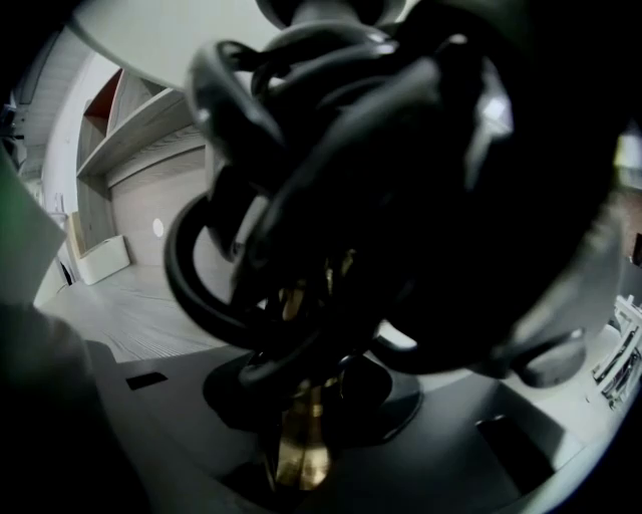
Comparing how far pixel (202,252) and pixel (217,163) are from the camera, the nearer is pixel (217,163).
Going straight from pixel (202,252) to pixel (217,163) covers 24.9 cm.
